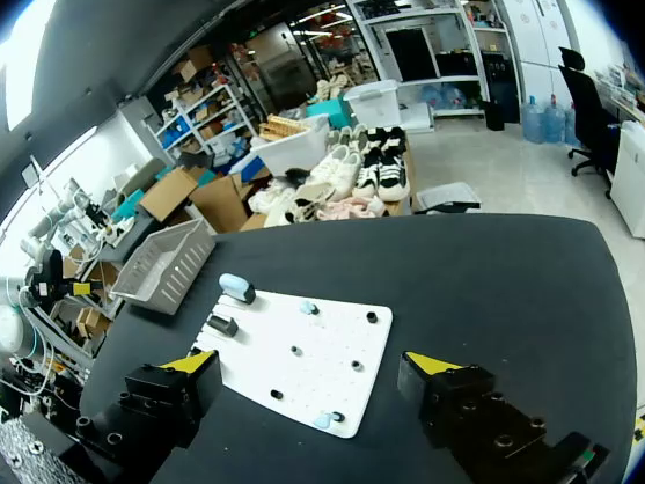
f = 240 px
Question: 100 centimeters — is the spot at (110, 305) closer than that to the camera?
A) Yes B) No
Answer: B

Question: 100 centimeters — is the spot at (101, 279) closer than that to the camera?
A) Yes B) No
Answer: B

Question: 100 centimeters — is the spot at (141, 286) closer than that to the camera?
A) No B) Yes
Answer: B

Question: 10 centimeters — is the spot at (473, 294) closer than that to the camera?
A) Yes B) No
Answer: B

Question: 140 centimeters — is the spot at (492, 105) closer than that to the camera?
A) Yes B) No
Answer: B

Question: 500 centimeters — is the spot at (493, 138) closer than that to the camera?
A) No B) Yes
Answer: B

